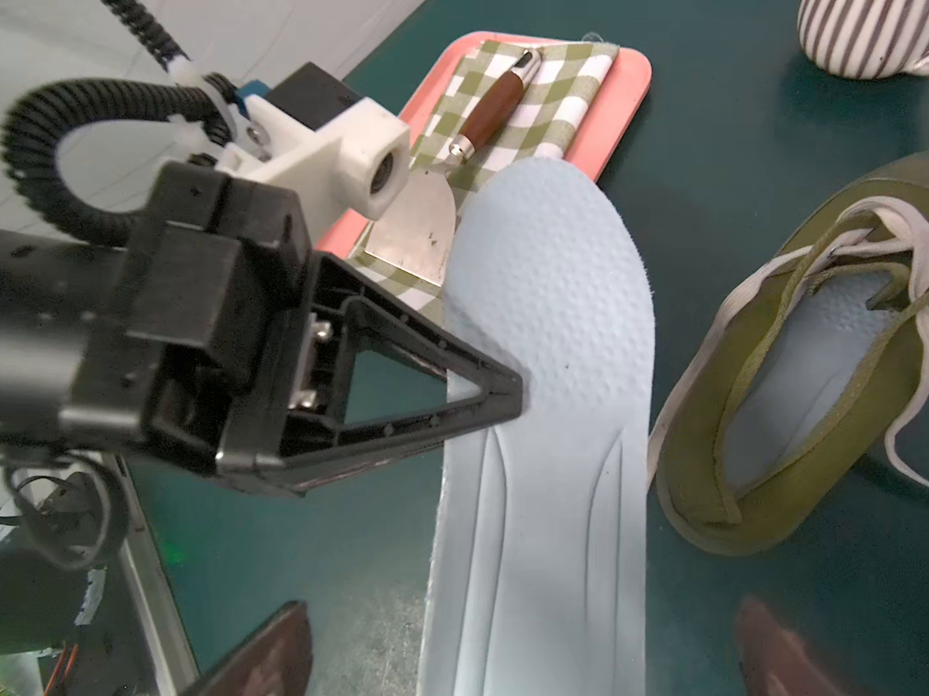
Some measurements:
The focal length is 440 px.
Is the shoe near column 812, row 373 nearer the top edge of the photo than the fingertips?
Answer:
Yes.
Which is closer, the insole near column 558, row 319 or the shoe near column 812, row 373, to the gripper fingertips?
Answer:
The insole.
